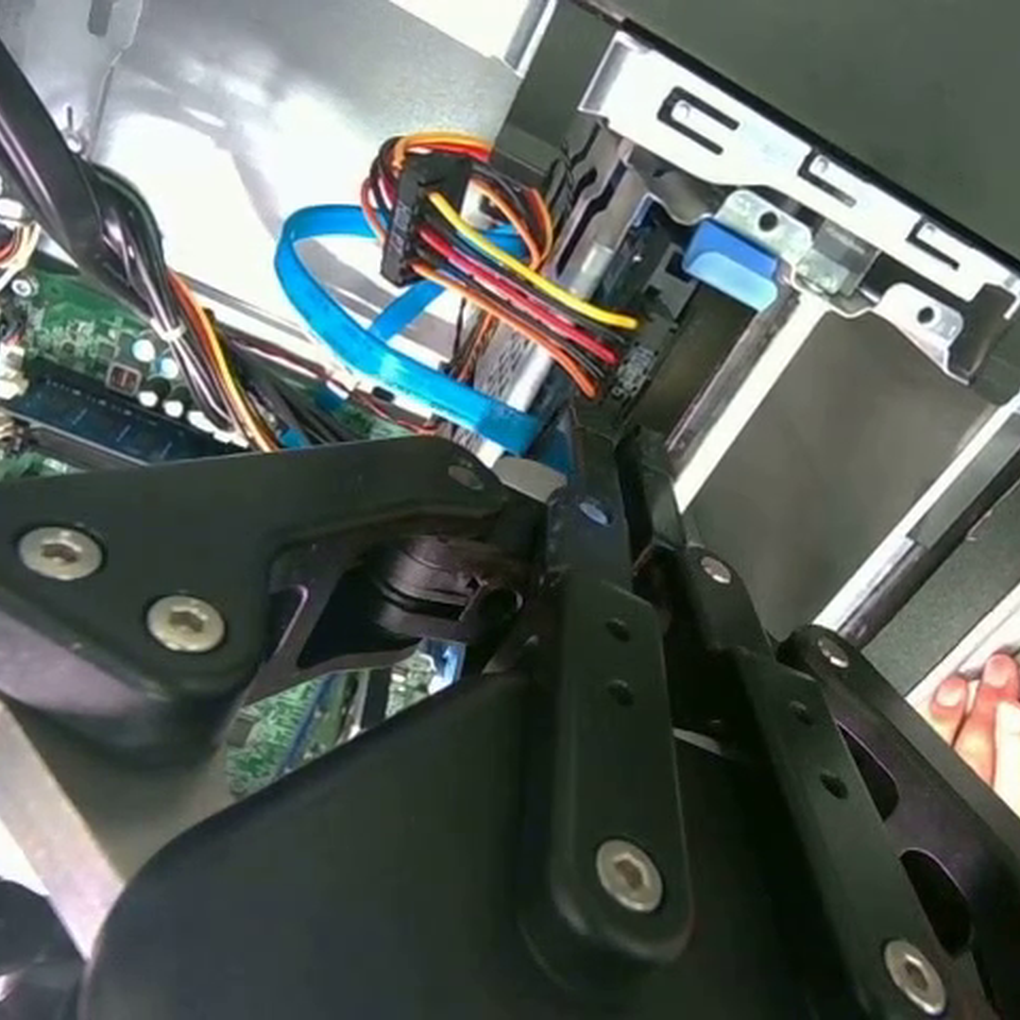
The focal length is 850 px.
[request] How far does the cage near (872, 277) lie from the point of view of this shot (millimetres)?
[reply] around 153 mm
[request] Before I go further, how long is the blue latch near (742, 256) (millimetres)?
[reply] around 17 mm
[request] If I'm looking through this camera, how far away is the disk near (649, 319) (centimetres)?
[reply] around 15.2 cm
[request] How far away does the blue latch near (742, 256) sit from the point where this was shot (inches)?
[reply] around 5.7 in
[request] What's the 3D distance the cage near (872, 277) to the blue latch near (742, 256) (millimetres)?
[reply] around 27 mm
